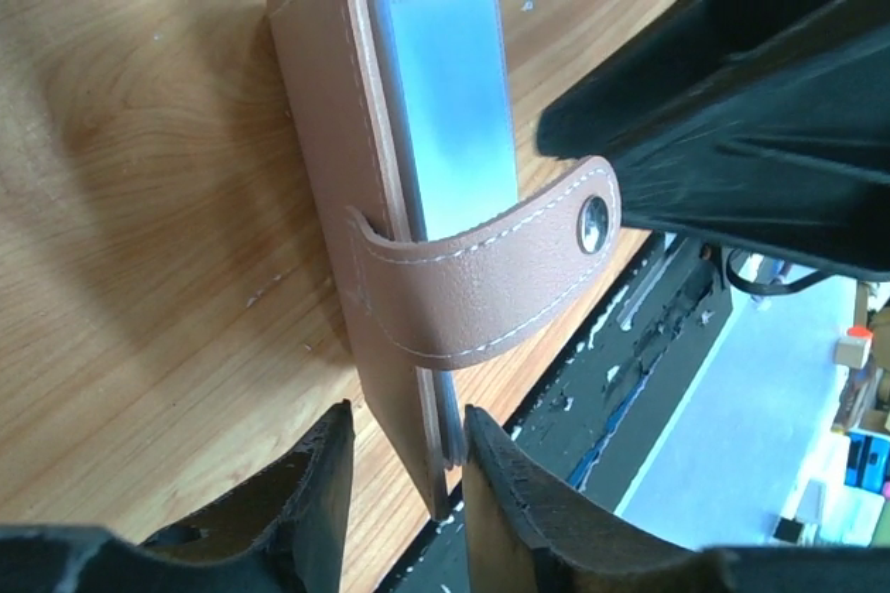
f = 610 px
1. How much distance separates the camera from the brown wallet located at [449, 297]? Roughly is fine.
~101 millimetres
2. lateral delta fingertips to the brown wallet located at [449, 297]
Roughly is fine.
right 7 millimetres
